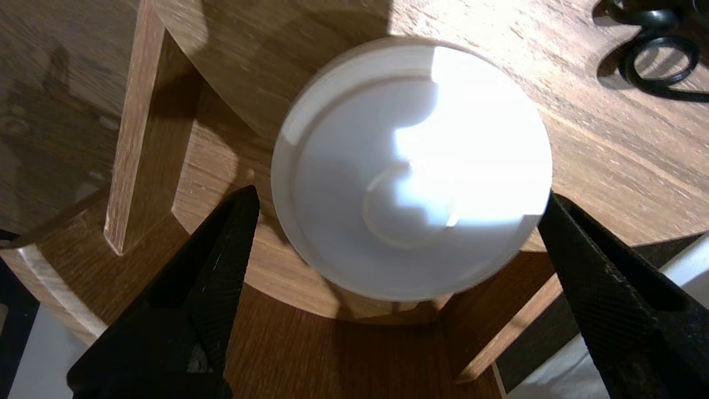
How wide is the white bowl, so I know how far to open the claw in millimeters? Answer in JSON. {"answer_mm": 75}
